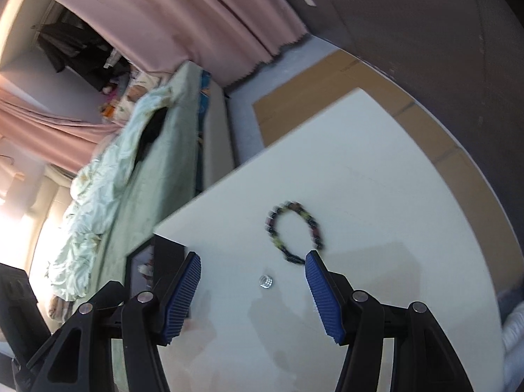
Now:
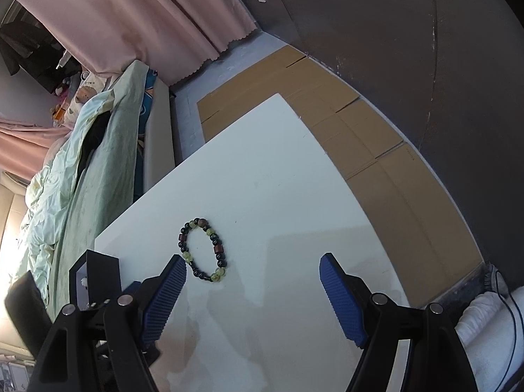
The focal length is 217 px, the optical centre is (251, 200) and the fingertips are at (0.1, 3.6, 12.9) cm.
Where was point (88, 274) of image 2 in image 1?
[153, 259]
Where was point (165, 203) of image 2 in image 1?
[247, 189]
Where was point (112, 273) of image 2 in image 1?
[177, 260]
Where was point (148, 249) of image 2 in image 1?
[225, 235]
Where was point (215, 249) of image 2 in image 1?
[313, 232]
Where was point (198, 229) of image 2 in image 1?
[291, 213]
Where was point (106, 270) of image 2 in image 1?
[172, 256]
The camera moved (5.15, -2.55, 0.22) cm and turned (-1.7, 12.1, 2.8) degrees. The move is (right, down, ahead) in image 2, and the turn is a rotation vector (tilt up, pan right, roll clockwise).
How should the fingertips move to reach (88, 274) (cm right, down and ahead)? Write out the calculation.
Match in image 1: (153, 259)
Lens distortion: too large to triangulate
Estimated depth ≈ 22.6 cm
Right of the camera ≈ -23.1 cm
Down from the camera ≈ 10.5 cm
From the fingertips = (right, down, depth) − fingertips = (-23.1, 10.5, 22.6) − (0.1, 3.6, 12.9) = (-23.2, 6.9, 9.7) cm
Is that point where the fingertips would close? no
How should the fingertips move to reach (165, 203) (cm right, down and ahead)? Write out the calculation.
Match in image 1: (247, 189)
Lens distortion: too large to triangulate
Estimated depth ≈ 27.9 cm
Right of the camera ≈ -11.9 cm
Down from the camera ≈ 0.4 cm
From the fingertips = (right, down, depth) − fingertips = (-11.9, 0.4, 27.9) − (0.1, 3.6, 12.9) = (-12.0, -3.2, 15.0) cm
Is that point where the fingertips would close? no
